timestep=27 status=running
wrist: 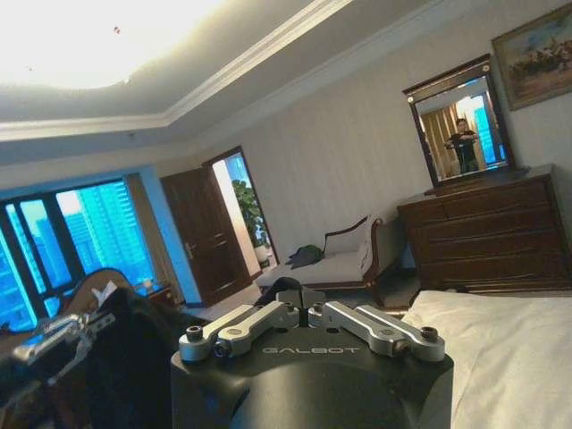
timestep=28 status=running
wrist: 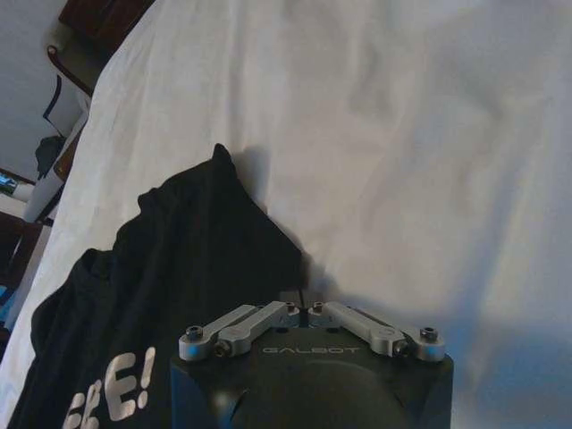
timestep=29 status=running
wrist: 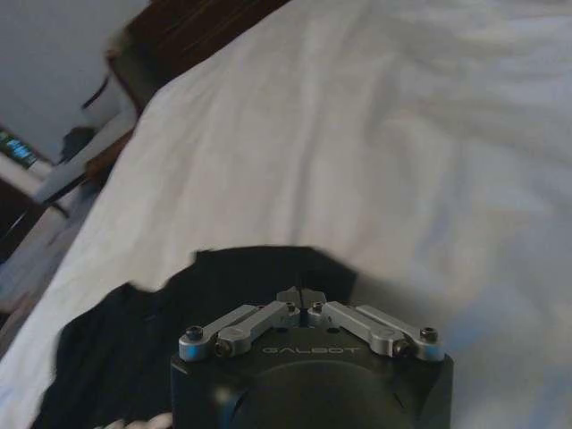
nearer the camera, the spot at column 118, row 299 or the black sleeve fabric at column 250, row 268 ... the black sleeve fabric at column 250, row 268
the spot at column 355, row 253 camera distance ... 0.4 meters
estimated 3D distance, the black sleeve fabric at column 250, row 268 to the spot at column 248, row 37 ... 1.0 meters
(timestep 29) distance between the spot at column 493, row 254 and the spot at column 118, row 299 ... 0.5 meters
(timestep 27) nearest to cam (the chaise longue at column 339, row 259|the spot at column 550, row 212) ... the spot at column 550, row 212
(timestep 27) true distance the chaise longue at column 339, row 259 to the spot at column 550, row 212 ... 2.0 meters
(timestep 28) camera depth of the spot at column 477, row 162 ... 0.2 meters
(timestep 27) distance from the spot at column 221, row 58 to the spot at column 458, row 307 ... 2.7 meters
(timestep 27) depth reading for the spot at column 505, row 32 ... 2.7 meters
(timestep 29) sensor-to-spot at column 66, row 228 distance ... 3.5 meters
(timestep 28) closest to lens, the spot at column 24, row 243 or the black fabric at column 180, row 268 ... the black fabric at column 180, row 268
